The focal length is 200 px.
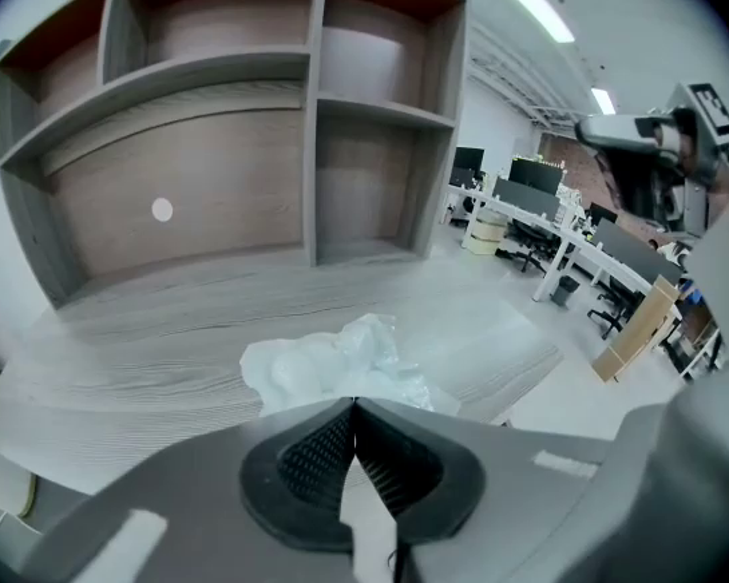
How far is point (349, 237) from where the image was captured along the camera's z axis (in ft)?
1.576

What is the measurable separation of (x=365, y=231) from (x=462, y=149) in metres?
3.041

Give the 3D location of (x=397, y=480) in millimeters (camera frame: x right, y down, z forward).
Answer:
(16, 81, 66)

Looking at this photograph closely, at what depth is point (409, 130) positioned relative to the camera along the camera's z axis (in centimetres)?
37.4

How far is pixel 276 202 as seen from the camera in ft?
1.217

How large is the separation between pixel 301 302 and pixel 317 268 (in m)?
0.101

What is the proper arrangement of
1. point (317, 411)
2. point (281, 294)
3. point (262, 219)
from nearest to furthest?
1. point (317, 411)
2. point (281, 294)
3. point (262, 219)

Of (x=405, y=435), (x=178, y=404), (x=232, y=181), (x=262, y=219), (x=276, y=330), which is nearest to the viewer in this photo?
(x=405, y=435)

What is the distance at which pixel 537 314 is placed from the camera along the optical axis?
1516mm

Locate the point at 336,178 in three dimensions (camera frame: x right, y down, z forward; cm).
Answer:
(-5.6, -23.8, 38.9)

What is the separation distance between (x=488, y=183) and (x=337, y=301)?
2760 mm

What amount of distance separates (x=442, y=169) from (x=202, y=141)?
1.473ft

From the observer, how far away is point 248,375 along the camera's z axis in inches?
6.52

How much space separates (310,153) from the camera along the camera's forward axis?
24.8cm

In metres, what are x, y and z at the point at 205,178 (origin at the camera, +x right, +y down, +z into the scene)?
(-0.297, -0.219, 0.289)

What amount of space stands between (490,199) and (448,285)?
7.819 ft

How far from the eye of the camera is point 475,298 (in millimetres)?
321

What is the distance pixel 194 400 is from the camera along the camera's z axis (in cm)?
13.4

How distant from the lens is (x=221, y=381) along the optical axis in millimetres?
156

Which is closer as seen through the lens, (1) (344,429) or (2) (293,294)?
(1) (344,429)

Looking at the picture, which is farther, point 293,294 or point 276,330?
point 293,294

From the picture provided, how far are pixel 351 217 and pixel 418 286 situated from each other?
0.779 ft
